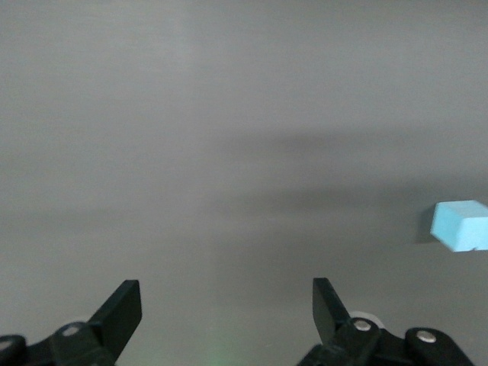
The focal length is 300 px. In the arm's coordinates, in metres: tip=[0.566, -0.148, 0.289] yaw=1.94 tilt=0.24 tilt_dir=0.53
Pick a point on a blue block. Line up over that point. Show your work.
Blue block: at (460, 225)
Spot straight below the gripper: (230, 166)
Gap right in the picture ≈ 0.339 m
Gap up in the picture ≈ -0.091 m
Picture right, in the arm's axes = (cos(yaw), sin(yaw)) = (cos(1.94), sin(1.94)) = (-0.361, 0.933)
Picture up, in the arm's axes = (-sin(yaw), cos(yaw)) = (-0.933, -0.361)
Move = gap right × picture right + gap up × picture up = 0.339 × (-0.361, 0.933) + (-0.091) × (-0.933, -0.361) = (-0.037, 0.349) m
New position = tip + move = (0.566, -0.148) + (-0.037, 0.349) = (0.529, 0.201) m
Distance to move = √((-0.037)² + 0.349²) = 0.351 m
Lined up to begin with (within 0.02 m)? 0.351 ≥ 0.02, so no
